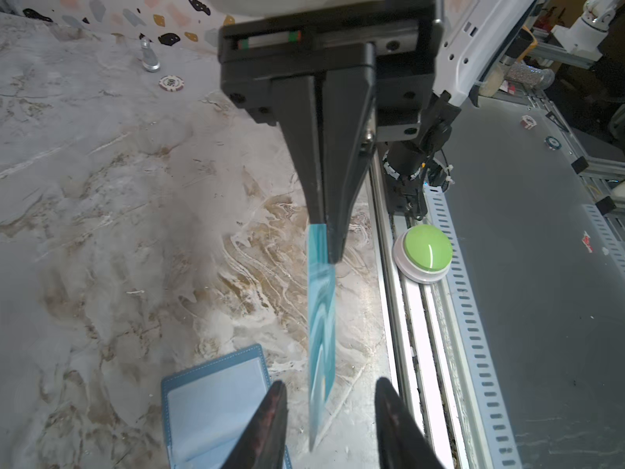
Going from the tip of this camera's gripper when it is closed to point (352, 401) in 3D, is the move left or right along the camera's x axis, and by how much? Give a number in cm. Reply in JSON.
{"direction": "right", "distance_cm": 4.0}

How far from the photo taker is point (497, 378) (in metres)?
0.32

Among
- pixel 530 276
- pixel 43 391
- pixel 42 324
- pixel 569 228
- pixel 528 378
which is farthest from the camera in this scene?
pixel 569 228

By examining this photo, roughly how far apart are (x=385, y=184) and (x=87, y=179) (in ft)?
1.45

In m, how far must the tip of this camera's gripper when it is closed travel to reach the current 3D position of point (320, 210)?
0.07

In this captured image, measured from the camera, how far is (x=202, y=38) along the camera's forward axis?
0.61 metres

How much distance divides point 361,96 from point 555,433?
1.461 ft

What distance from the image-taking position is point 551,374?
0.34 meters

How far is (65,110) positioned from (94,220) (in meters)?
0.21

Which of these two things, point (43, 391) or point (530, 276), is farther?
point (530, 276)

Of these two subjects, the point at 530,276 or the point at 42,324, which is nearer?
the point at 42,324

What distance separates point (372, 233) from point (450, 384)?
218 millimetres

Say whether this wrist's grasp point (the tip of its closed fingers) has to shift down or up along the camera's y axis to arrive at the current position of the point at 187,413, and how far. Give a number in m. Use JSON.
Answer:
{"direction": "down", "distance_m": 0.113}

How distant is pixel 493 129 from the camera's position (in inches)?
23.73

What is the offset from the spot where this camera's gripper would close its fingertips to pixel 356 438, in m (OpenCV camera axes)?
(0.042, 0.154, 0.183)

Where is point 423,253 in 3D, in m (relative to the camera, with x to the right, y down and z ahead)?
(0.161, 0.027, 0.368)

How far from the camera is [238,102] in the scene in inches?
5.48

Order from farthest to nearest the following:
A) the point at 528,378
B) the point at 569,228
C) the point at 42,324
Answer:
the point at 569,228 → the point at 528,378 → the point at 42,324

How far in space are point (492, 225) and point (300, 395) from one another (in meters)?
0.42

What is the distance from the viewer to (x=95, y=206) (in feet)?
1.22

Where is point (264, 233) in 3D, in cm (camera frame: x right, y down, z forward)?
(-6.7, 0.0, 38.4)

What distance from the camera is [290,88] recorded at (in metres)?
0.12

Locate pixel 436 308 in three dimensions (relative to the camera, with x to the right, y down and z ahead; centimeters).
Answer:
(17.9, 10.0, 36.3)

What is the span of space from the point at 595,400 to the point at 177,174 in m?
0.66

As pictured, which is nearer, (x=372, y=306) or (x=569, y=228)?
(x=372, y=306)

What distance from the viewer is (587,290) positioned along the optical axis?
1.359 feet

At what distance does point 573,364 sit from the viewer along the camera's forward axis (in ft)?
1.14
